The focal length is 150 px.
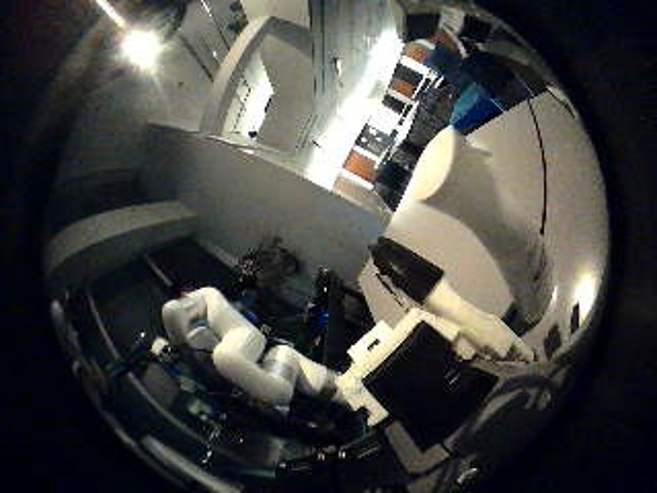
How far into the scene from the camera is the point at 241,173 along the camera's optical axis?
2.105 meters

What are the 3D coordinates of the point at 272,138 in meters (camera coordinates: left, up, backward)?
(1.431, 2.748, -3.466)

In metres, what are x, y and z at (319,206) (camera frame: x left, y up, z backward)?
(0.099, 0.505, -2.105)

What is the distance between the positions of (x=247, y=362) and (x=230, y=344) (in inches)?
2.25

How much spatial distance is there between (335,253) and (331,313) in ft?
5.206

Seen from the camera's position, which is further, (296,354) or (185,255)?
(185,255)

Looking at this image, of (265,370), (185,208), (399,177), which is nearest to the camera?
(265,370)

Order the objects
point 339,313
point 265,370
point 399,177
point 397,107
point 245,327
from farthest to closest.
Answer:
point 397,107 → point 399,177 → point 339,313 → point 245,327 → point 265,370

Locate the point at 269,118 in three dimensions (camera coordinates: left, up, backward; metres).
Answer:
(1.482, 3.281, -3.217)

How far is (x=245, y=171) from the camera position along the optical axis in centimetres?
208.6

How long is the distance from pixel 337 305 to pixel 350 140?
17.289 feet

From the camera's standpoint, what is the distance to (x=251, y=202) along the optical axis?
2.259m

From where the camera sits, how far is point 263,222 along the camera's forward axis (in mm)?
2353

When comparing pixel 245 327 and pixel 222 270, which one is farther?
pixel 222 270

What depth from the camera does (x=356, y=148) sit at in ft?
15.534

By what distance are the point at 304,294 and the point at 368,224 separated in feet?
5.492

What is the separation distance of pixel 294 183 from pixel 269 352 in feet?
6.708

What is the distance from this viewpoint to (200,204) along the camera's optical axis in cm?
246.2

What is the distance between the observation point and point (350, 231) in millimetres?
2158

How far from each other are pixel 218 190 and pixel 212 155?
2.111ft

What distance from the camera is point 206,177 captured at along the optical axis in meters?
2.226

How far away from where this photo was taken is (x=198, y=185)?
2.318m

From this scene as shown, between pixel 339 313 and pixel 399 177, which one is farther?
pixel 399 177
